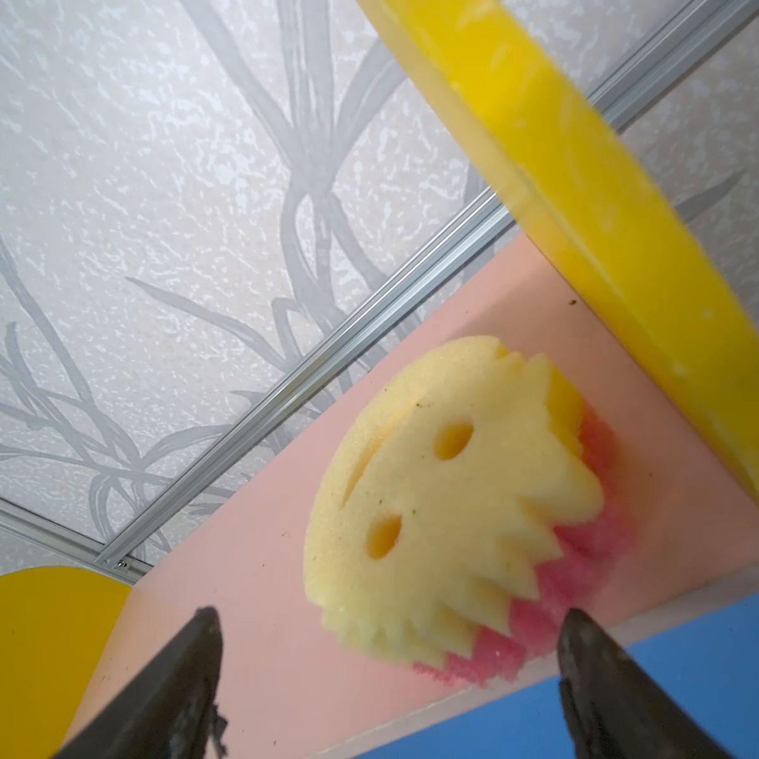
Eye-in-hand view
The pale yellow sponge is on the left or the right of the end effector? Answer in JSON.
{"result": "right"}
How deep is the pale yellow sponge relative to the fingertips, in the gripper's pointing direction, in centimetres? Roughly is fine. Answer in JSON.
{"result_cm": 3}
